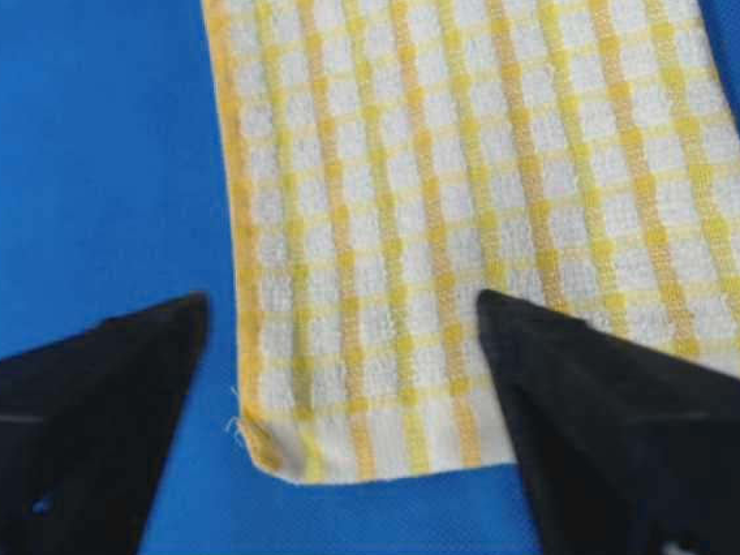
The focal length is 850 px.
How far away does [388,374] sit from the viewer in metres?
0.219

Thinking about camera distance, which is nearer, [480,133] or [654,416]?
[654,416]

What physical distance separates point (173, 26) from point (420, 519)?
16.3cm

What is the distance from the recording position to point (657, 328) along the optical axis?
20.6cm

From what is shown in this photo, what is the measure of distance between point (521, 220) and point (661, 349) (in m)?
0.047

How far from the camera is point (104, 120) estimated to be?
0.852ft

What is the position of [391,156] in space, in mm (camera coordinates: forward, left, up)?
(232, -6, 33)

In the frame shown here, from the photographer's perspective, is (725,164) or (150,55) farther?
(150,55)

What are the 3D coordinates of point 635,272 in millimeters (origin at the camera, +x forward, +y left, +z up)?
(209, -65, 1)

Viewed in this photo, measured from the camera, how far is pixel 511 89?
227mm

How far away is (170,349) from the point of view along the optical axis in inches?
5.26

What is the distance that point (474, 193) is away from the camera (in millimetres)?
224

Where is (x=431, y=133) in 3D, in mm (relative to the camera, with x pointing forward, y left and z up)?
(230, -17, 39)

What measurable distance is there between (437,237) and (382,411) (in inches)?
1.87

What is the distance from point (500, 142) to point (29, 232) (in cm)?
14.5

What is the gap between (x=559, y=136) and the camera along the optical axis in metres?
0.221

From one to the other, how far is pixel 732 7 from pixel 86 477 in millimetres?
191

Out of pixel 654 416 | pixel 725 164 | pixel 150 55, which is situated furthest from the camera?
pixel 150 55

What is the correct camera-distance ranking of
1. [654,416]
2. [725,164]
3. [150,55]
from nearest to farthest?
[654,416] → [725,164] → [150,55]

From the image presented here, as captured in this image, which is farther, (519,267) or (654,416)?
(519,267)

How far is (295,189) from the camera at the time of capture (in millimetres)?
236

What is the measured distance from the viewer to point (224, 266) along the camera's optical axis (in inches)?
9.42

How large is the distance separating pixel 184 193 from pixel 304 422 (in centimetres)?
7.7
